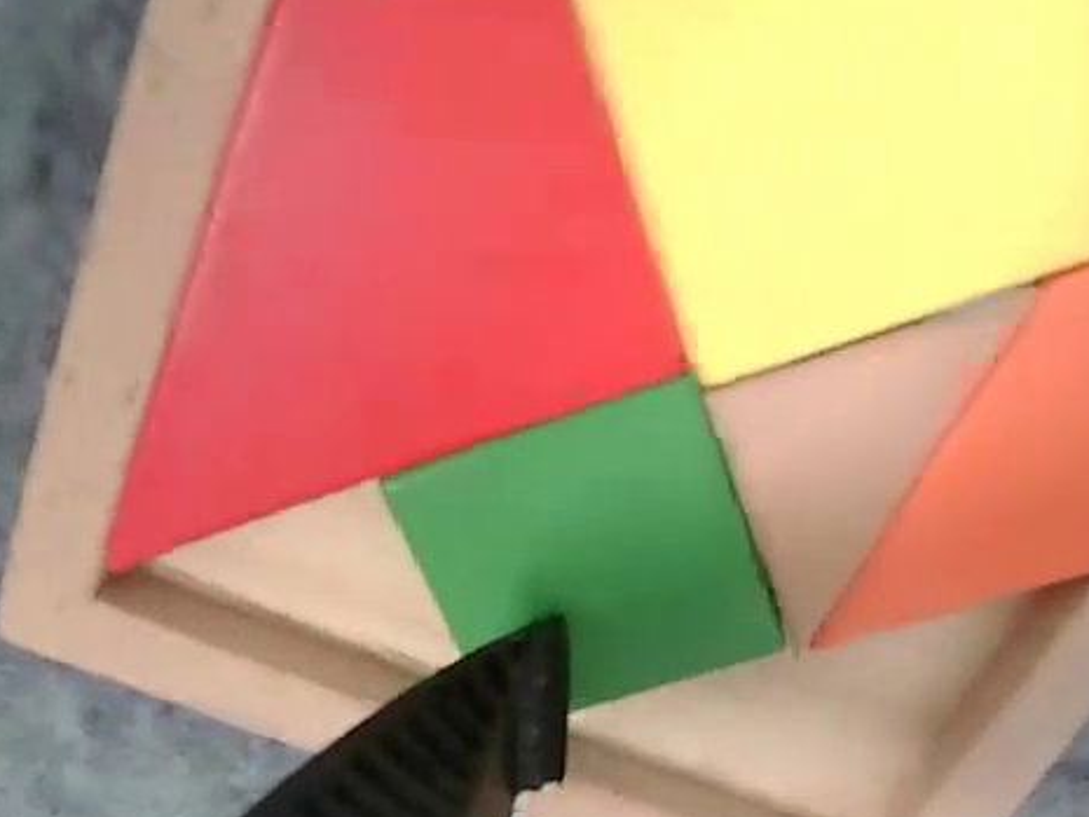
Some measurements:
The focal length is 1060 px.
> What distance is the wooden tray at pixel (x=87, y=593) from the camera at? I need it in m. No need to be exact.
about 0.12 m
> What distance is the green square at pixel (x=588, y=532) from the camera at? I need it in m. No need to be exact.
about 0.12 m
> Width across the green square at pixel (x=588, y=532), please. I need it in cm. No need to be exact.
about 4 cm
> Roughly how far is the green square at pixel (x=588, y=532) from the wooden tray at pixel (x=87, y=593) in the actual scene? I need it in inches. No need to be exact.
about 2 in
